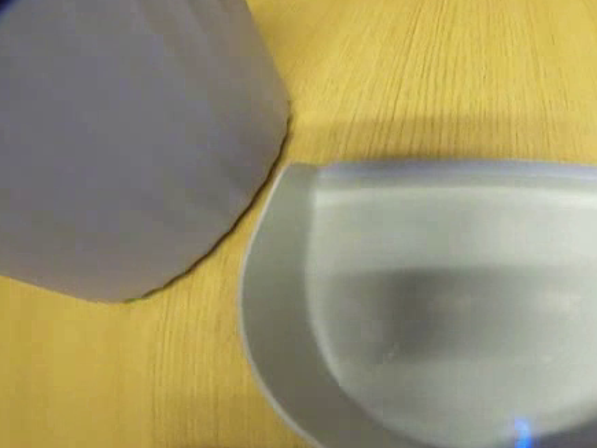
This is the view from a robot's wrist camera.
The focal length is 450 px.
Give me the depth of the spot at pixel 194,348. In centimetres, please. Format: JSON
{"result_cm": 20.3}
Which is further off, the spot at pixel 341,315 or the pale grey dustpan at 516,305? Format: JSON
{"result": "spot at pixel 341,315"}
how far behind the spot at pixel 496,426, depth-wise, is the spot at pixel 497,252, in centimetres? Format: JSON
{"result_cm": 2.8}
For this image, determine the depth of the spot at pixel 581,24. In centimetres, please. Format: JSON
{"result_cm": 22.0}
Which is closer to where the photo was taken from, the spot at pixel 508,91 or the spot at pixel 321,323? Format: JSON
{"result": "spot at pixel 321,323"}
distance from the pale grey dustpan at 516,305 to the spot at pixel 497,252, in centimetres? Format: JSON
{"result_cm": 2.4}
